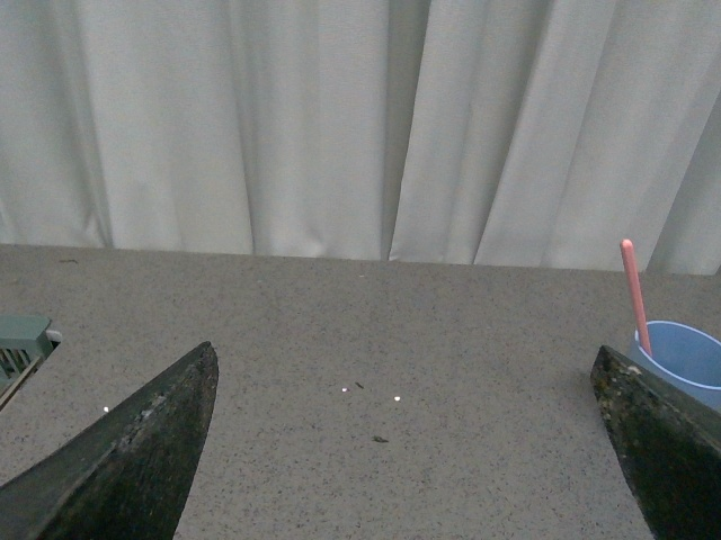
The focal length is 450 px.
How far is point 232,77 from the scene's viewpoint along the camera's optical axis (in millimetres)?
525

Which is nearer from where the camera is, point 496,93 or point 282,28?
point 282,28

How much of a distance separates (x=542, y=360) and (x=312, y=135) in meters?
0.386

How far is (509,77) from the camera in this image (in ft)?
1.765

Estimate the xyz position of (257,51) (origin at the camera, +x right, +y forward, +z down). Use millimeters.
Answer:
(-119, 515, -260)

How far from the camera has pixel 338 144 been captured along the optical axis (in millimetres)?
571

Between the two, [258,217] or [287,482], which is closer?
[287,482]

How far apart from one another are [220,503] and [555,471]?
28.2 centimetres

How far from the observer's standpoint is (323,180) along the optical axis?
600 millimetres

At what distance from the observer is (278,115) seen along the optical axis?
555mm

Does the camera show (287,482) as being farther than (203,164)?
No

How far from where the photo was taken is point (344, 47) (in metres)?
0.507

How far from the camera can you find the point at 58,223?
63.3 centimetres

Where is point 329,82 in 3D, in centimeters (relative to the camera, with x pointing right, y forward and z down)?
(-3.7, 53.0, -22.9)

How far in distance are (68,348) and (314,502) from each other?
1.068 feet

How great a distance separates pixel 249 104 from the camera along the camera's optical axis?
548 millimetres

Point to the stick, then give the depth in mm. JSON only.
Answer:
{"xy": [633, 290], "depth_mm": 364}

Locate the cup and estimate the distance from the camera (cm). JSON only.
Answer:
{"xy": [686, 358], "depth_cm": 40.5}

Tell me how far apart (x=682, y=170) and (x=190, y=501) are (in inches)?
26.81
